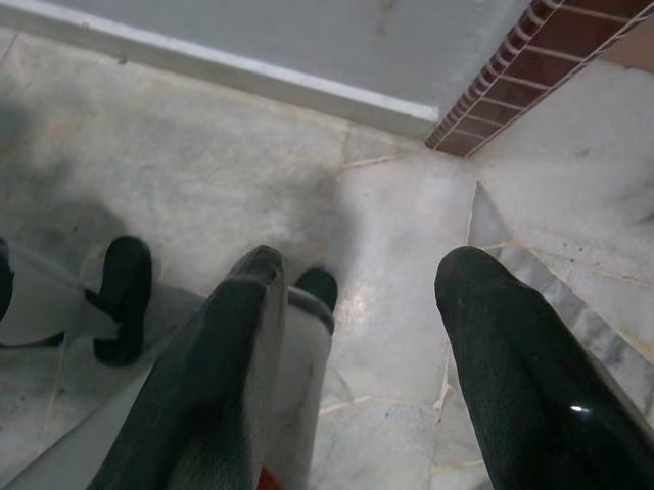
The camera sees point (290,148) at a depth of 0.62 m.
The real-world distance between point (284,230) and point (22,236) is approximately 0.40 m.
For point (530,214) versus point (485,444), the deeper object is point (530,214).
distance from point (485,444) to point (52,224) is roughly 0.71 m
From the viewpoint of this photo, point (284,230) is 0.62 m away.
